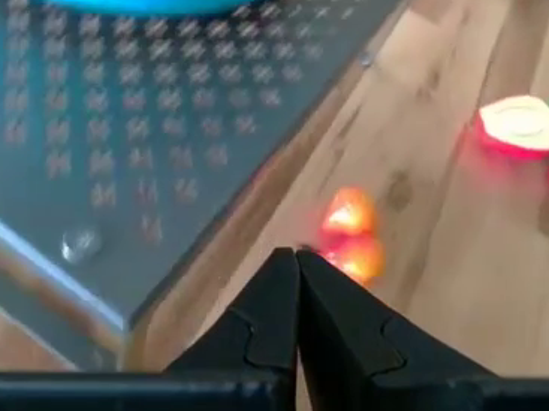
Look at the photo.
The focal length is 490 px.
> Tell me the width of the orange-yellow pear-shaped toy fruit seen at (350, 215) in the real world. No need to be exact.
approximately 3 centimetres
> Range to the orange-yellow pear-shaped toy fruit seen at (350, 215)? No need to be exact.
approximately 29 centimetres
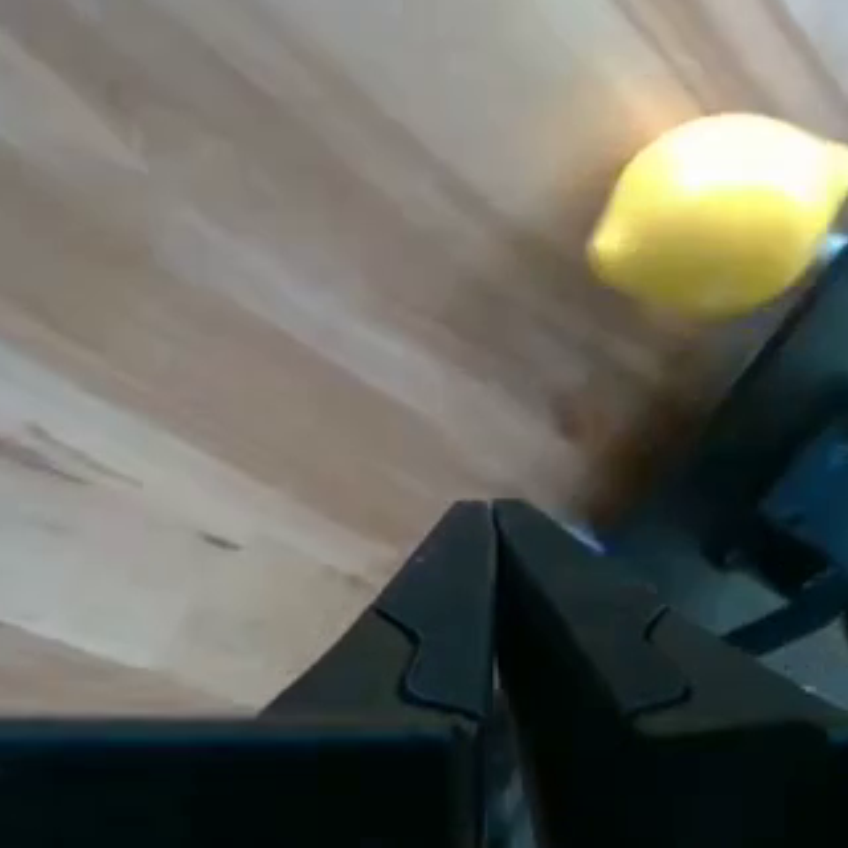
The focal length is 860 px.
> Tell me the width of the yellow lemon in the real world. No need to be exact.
approximately 5 centimetres
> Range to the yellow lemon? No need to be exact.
approximately 18 centimetres
